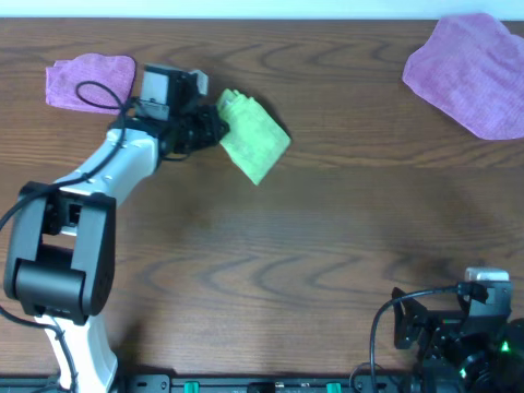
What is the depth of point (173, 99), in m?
0.74
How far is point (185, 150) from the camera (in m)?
0.85
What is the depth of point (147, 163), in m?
0.66
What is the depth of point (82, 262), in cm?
48.7
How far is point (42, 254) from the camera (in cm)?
50.4
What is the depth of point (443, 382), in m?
0.69
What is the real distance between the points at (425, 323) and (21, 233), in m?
0.46
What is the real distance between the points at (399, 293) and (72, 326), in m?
0.40
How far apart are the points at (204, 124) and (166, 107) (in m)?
0.11
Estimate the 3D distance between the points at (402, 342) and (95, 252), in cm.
38.6
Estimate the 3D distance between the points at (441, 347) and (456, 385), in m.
0.13
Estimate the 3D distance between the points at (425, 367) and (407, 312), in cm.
15.7
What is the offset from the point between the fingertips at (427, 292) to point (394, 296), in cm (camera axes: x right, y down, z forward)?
-5.0, 0.2, -1.7
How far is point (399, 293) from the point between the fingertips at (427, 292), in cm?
5.7
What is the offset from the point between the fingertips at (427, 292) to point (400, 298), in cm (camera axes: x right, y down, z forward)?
-4.9, 0.1, -3.7
